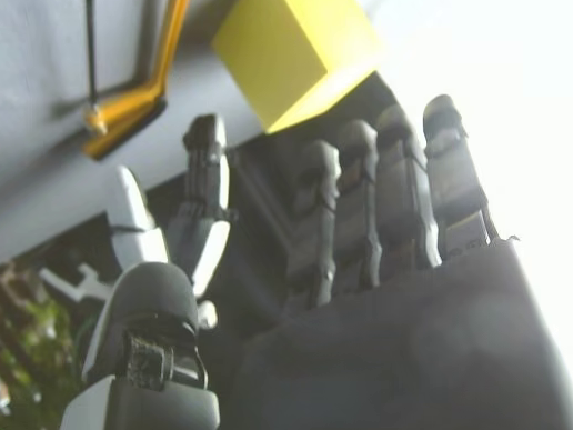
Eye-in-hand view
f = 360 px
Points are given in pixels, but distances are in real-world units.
> How far is the spot at [283, 88] to the spot at [23, 96]? Answer in a sentence.
Measured in 3D, the distance from the spot at [283, 88] to the spot at [23, 96] is 0.225 m.
> What is the distance between the camera and the spot at [116, 42]? Answer in a sentence.
Relative to the camera, the spot at [116, 42] sits at a depth of 0.338 m.
> Would you say the spot at [89, 32] is behind the spot at [288, 40], depth-wise, from the camera's view? (Y/N)
N
> From where this photo was taken, how far away is the spot at [292, 55]? Answer in a sentence.
The estimated depth of the spot at [292, 55] from the camera is 0.374 m.
